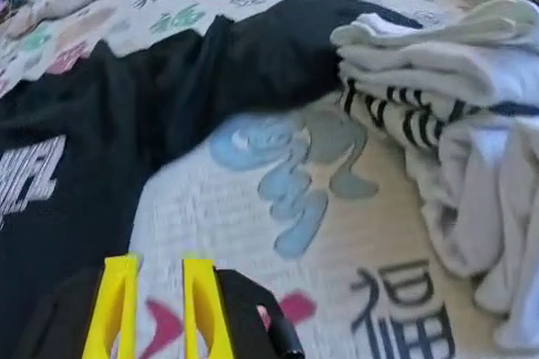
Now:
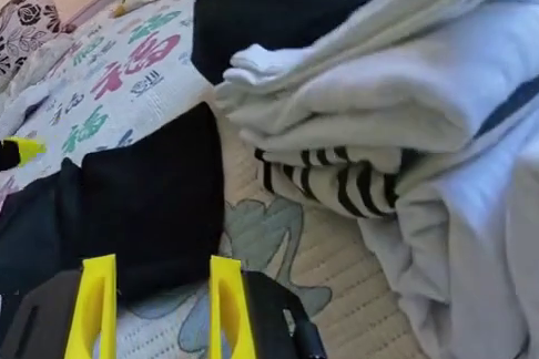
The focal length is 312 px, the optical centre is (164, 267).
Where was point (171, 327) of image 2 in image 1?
[251, 177]
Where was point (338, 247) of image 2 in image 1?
[386, 165]
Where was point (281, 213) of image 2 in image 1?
[352, 129]
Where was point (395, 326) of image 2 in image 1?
[416, 223]
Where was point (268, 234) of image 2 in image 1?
[340, 140]
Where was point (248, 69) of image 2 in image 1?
[371, 26]
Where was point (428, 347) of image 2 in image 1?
[436, 240]
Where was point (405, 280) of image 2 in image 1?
[432, 190]
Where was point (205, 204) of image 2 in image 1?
[294, 103]
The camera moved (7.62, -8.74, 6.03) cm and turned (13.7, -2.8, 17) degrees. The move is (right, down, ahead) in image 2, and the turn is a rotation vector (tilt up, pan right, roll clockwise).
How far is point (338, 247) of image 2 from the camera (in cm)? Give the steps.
Same point in image 1: (386, 165)
Lens distortion: too large to triangulate
Depth: about 20.4 cm
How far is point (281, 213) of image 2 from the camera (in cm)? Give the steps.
Same point in image 1: (352, 129)
Lens distortion: too large to triangulate
Depth: about 24.1 cm
